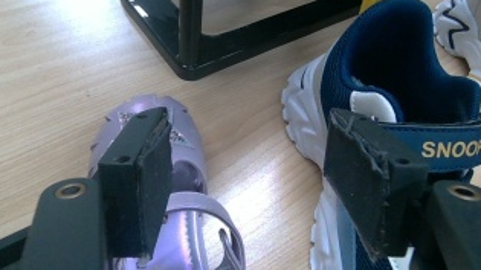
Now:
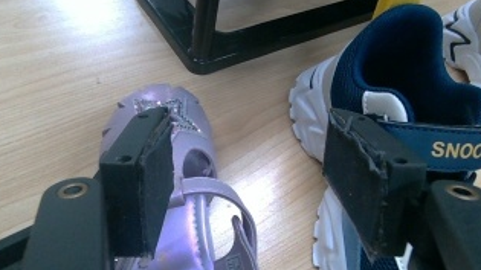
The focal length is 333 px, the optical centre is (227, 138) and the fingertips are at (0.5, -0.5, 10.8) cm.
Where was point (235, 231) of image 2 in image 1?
[223, 244]
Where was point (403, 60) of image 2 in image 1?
[393, 55]
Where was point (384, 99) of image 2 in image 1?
[371, 100]
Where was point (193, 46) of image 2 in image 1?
[181, 52]
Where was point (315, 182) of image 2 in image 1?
[310, 184]
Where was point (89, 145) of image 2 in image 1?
[79, 160]
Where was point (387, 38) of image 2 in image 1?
[373, 34]
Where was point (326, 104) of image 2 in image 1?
[317, 105]
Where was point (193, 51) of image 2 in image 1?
[181, 57]
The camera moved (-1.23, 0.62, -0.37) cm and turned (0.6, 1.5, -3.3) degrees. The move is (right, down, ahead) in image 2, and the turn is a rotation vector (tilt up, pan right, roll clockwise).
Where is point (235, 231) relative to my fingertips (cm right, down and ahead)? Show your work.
Same point in image 1: (223, 244)
Lens distortion: small
Without the rotation = (223, 244) rotated by (-0.6, -1.5, 3.3) degrees = (208, 247)
Disparity in x = 208 − 235 = -27 px
Pixels from centre = 208 − 227 = -19 px
Depth = (focal length × move right − pixels from centre × move ahead) / disparity = (333 × (-1.23) − (-19) × (-0.37)) / (-27) = (-409.59 − 7.03) / (-27) = -416.62 / (-27) = 15.4 cm
Right of the camera = (x − centre x) × depth / focal length = (235 − 227) × 15.4 / 333 = 0.4 cm
Down from the camera = (y − centre y) × depth / focal length = (231 − 138) × 15.4 / 333 = 4.3 cm
Offset = (right, down, depth) − fingertips = (0.4, 4.3, 15.4) − (0.5, -0.5, 10.8) = (-0.1, 4.8, 4.6) cm
Between the fingers? no
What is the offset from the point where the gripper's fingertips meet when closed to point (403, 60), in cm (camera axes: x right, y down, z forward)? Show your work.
Same point in image 1: (393, 55)
Lens distortion: small
Without the rotation = (393, 55) rotated by (-0.6, -1.5, 3.3) degrees = (386, 69)
Disparity in x = 386 − 403 = -17 px
Pixels from centre = 386 − 227 = 159 px
Depth = (focal length × move right − pixels from centre × move ahead) / disparity = (333 × (-1.23) − 159 × (-0.37)) / (-17) = (-409.59 − (-58.83)) / (-17) = -350.76 / (-17) = 20.6 cm
Right of the camera = (x − centre x) × depth / focal length = (403 − 227) × 20.6 / 333 = 10.9 cm
Down from the camera = (y − centre y) × depth / focal length = (60 − 138) × 20.6 / 333 = -4.8 cm
Offset = (right, down, depth) − fingertips = (10.9, -4.8, 20.6) − (0.5, -0.5, 10.8) = (10.4, -4.3, 9.8) cm
Between the fingers? no
